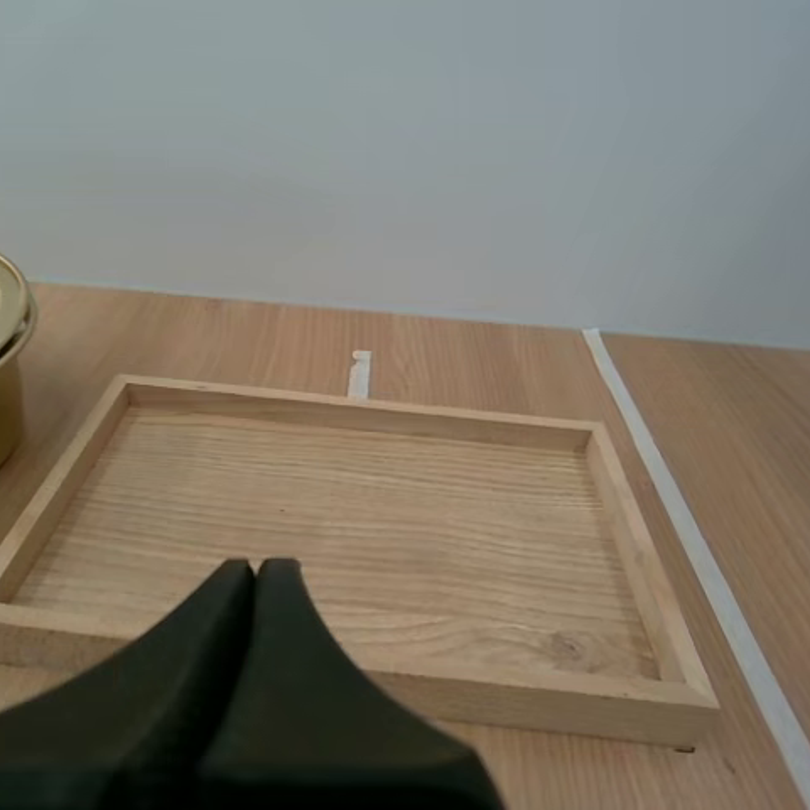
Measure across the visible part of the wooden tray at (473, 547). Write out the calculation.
Physical size ≈ 25.7 cm
Opposite edges: (25, 511), (670, 589)
Size in the image = √((670 − 25)² + (589 − 511)²) = 650 px
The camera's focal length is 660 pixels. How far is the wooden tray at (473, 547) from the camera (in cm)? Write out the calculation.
Depth = focal length × physical size ÷ size in the image = 660 × 25.7 ÷ 650 = 26.1 cm
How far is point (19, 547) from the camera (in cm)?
25.0
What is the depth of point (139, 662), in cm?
7.4
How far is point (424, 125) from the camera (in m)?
0.401
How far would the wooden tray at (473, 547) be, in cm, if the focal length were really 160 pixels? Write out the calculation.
Depth = focal length × physical size ÷ size in the image = 160 × 25.7 ÷ 650 = 6.3 cm
